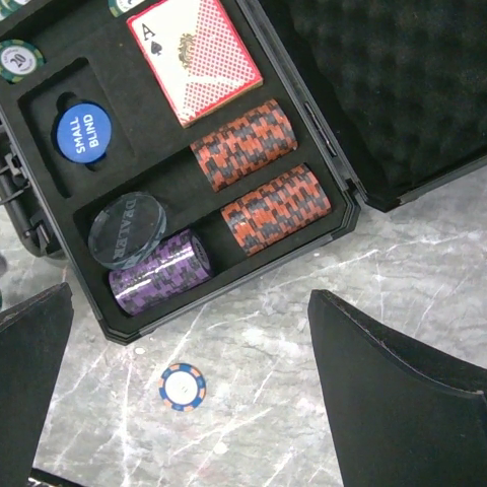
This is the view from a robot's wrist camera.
Width-wise, the loose blue-orange chip near x=183, y=387 comes in at 4.0 centimetres.
The camera depth at the loose blue-orange chip near x=183, y=387 is 37.5 centimetres.
